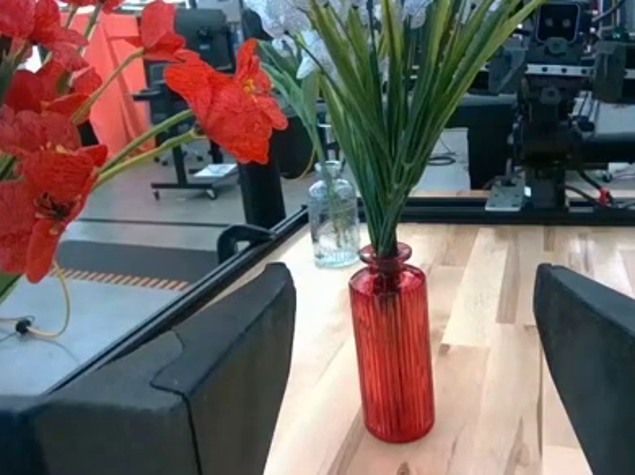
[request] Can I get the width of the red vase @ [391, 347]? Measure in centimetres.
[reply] 5 centimetres.
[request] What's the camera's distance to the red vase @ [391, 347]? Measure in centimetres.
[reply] 35 centimetres.
